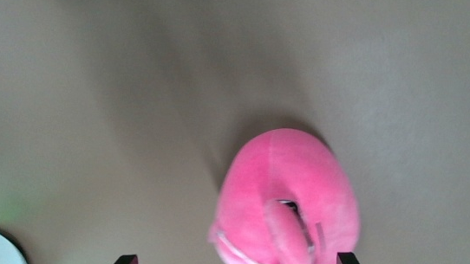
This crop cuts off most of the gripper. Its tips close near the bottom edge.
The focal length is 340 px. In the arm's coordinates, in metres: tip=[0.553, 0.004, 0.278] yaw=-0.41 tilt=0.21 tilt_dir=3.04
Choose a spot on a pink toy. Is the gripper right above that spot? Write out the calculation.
Pink toy: pixel (288, 209)
Going straight down, the gripper lands at: (283, 166)
Error right in the image ≈ 0.011 m
Error up in the image ≈ -0.023 m
Image right, in the arm's axes = (cos(yaw), sin(yaw)) = (cos(-0.41), sin(-0.41)) = (0.917, -0.399)
Image up, in the arm's axes = (-sin(yaw), cos(yaw)) = (0.399, 0.917)
Move = error right × image right + error up × image up = 0.011 × (0.917, -0.399) + (-0.023) × (0.399, 0.917) = (0.001, -0.025) m
New position = tip + move = (0.553, 0.004) + (0.001, -0.025) = (0.554, -0.021) m
Distance to move = √(0.001² + (-0.025)²) = 0.025 m
Lined up (within 0.02 m)? 0.025 ≥ 0.02, so no
